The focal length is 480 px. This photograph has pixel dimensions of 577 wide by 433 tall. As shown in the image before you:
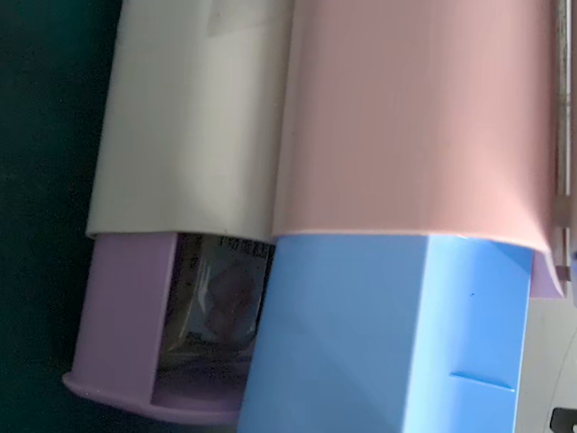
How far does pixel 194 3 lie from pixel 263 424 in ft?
0.342

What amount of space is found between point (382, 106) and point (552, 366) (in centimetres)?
72.5

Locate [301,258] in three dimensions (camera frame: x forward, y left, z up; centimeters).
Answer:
(10.0, -0.3, -0.8)

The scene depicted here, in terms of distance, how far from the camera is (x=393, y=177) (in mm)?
94

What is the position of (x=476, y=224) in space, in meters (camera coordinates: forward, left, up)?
(0.089, -0.037, -0.002)

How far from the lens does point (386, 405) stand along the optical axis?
3.32 inches

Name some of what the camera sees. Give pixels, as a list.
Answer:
- wrapped packet (222, 299)

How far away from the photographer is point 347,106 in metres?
0.103

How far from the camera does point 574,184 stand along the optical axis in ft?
0.306

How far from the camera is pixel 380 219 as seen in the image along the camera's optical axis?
93mm

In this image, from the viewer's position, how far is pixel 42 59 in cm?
16.1

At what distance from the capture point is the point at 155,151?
0.132 metres

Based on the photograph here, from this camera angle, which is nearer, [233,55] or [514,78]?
[514,78]

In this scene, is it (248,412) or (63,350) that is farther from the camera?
(63,350)

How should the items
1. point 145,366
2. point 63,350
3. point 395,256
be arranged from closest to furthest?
point 395,256 < point 145,366 < point 63,350

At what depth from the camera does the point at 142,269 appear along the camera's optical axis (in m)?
0.129

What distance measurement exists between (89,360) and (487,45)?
0.123 meters

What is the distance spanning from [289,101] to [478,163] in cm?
4.9
